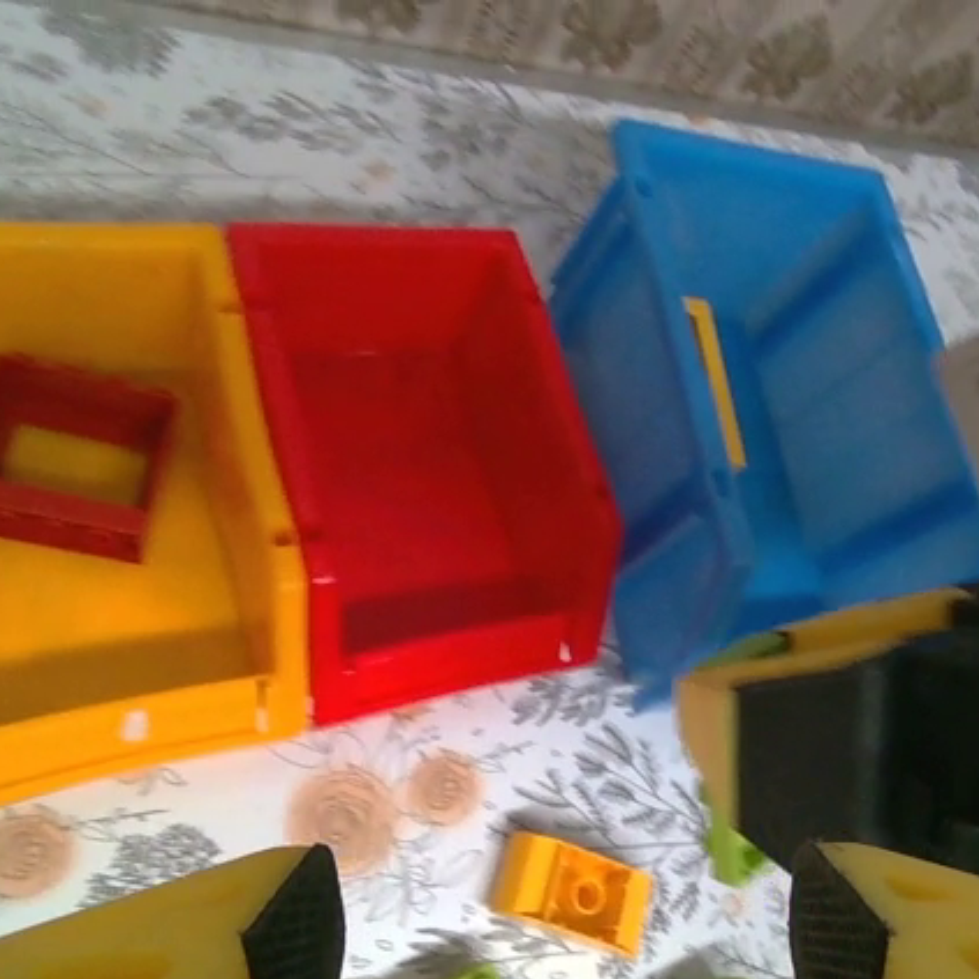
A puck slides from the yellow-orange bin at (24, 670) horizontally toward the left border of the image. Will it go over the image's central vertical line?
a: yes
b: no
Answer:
b
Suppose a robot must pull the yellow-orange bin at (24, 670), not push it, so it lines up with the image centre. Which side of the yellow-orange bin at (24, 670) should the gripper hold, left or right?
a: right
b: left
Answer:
a
